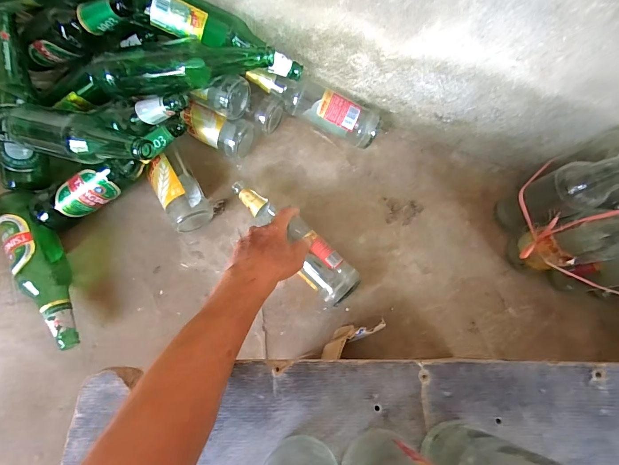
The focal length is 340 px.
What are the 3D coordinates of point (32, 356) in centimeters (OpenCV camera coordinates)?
(-42.0, 18.8, 51.0)

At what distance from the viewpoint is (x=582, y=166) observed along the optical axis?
47.0 centimetres

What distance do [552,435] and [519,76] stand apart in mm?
451

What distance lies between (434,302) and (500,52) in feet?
1.28

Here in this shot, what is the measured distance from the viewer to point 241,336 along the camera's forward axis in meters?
0.30

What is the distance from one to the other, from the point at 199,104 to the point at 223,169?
0.12 m

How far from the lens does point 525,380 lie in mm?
336

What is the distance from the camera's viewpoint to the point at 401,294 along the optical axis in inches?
22.88

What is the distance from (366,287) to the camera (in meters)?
0.59

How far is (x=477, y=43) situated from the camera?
1.495ft

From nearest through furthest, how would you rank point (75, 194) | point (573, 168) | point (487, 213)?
1. point (573, 168)
2. point (75, 194)
3. point (487, 213)

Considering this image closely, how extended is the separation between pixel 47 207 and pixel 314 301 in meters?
0.46

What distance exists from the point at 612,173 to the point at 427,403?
16.34 inches

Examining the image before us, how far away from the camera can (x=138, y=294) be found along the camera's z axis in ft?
1.83

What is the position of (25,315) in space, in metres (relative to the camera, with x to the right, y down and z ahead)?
(-0.457, 0.133, 0.540)

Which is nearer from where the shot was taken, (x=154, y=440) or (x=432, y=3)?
(x=154, y=440)

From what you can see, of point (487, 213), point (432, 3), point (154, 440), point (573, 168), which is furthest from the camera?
point (487, 213)

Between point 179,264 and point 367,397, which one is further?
point 179,264

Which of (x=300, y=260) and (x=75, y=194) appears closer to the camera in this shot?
(x=300, y=260)

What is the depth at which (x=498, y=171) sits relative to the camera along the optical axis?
0.67 m

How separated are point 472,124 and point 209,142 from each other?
0.46 metres

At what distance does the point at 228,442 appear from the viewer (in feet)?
1.00

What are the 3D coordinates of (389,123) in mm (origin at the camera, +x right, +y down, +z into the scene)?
(155, -212, 653)
